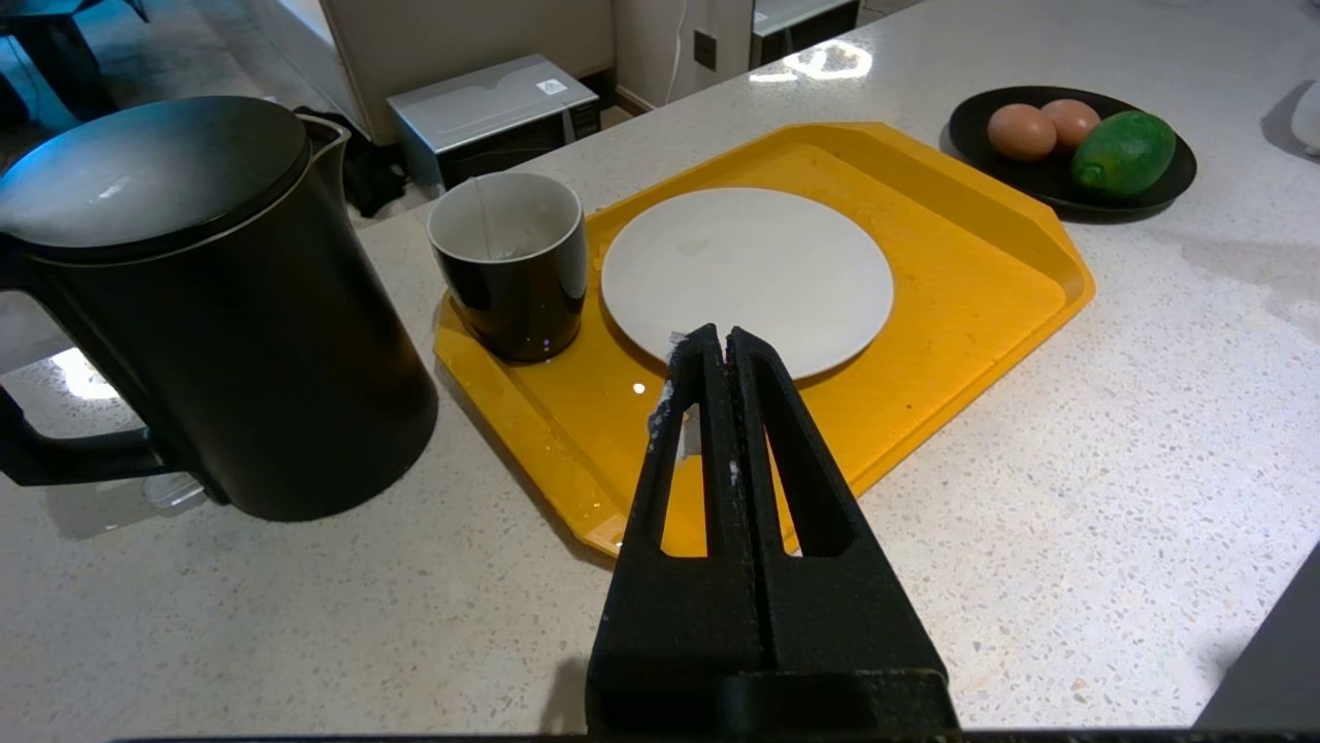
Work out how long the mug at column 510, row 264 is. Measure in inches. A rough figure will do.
Approx. 5 inches.
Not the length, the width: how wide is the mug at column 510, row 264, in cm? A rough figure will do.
Approx. 8 centimetres.
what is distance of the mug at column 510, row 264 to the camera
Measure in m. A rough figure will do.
Approx. 0.37 metres.
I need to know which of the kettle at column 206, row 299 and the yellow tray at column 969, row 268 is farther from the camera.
The yellow tray.
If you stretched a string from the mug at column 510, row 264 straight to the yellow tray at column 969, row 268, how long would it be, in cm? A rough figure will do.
Approx. 34 centimetres.
